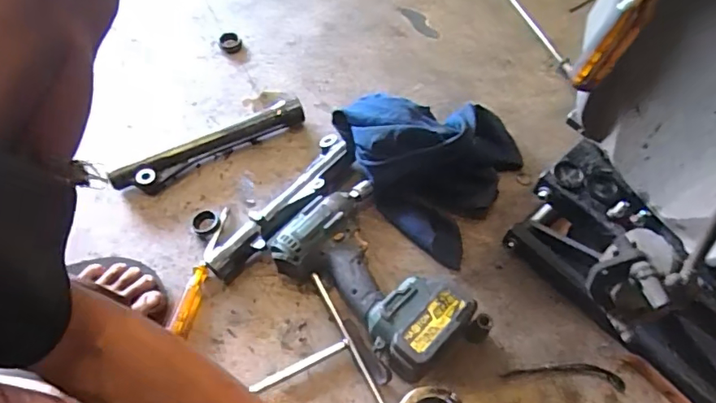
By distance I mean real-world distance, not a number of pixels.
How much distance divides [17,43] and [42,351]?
185mm

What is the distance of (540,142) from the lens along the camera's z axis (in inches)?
31.84

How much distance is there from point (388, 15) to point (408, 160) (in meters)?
0.380

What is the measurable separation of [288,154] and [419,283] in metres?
0.305

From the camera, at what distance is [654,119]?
1.679 feet

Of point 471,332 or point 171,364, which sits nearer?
point 171,364

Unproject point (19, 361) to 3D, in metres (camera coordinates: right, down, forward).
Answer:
(-0.198, 0.093, 0.300)

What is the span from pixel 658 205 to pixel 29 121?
0.555m

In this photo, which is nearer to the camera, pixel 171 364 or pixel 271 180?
pixel 171 364

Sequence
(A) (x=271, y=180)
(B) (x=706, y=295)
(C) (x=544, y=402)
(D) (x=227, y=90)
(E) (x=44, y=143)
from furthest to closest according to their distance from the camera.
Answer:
1. (D) (x=227, y=90)
2. (A) (x=271, y=180)
3. (C) (x=544, y=402)
4. (B) (x=706, y=295)
5. (E) (x=44, y=143)

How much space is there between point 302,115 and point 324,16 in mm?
238

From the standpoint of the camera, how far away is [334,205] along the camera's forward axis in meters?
0.670

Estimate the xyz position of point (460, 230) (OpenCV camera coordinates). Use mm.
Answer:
(141, 40, 709)

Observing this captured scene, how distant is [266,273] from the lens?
2.228 feet

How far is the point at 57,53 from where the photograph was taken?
32.2 cm

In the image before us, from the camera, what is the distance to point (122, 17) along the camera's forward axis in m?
0.952

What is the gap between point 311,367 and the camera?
2.010 feet

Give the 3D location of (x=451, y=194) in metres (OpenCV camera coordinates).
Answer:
(0.130, -0.010, 0.717)

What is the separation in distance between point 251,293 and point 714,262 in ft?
1.655

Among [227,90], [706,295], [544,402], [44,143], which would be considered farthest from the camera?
[227,90]

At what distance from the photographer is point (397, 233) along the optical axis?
706 millimetres

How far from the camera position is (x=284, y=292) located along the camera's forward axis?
66.8 centimetres

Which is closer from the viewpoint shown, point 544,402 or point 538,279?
point 544,402
